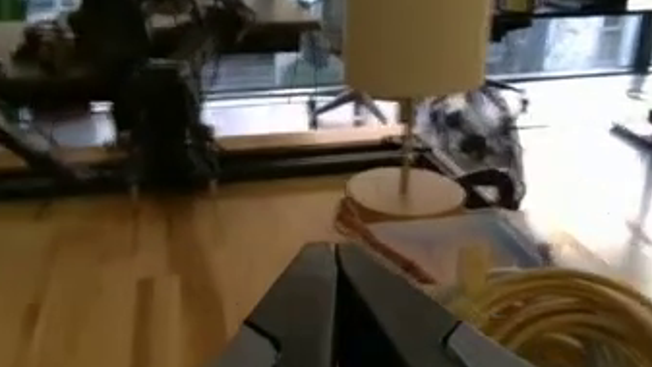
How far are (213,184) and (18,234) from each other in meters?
0.254

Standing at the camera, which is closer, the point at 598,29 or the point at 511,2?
the point at 511,2

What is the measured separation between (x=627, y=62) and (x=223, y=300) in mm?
4515

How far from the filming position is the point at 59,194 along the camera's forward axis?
81.8 cm

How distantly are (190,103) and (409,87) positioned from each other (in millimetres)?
309

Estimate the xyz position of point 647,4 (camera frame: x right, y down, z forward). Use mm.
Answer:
(1325, -744, 2656)

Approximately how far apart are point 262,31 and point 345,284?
1.147m

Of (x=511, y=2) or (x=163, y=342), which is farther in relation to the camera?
(x=511, y=2)

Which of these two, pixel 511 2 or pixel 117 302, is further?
pixel 511 2

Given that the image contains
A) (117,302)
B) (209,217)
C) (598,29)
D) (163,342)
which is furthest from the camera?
(598,29)

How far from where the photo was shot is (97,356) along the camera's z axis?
0.535 meters

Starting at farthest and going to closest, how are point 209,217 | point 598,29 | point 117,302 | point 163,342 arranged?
1. point 598,29
2. point 209,217
3. point 117,302
4. point 163,342

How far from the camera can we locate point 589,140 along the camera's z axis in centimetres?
349.4

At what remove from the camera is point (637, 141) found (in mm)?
3491

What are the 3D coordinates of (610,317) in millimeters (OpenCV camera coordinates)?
(172, 81, 396)

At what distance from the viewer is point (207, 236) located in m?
0.731

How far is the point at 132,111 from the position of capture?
0.810 metres

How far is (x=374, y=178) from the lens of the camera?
81.2cm

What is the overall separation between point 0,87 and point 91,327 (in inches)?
28.54

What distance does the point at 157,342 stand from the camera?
0.554 meters

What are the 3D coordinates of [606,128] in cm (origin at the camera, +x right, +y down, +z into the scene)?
(157.0, -31.4, 363.0)

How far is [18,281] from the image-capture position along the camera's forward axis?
0.631m

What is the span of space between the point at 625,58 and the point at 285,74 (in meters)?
2.387
